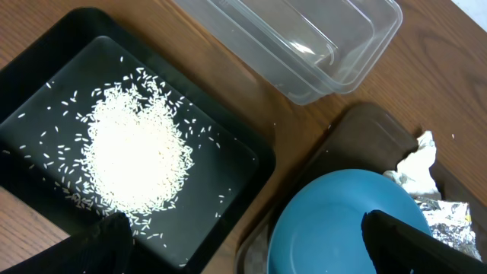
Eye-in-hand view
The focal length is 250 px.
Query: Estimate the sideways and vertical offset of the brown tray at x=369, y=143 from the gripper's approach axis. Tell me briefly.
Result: It's 17.2 centimetres to the right and 8.6 centimetres down.
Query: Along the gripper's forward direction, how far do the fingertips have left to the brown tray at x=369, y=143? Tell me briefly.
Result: 23.3 centimetres more.
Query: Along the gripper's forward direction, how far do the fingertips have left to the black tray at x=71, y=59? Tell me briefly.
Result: 21.9 centimetres more.
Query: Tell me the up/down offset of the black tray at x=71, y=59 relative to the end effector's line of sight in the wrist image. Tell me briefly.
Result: 2.9 centimetres up in the tool frame.
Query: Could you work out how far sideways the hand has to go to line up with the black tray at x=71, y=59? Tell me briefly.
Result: 19.9 centimetres to the left, approximately.
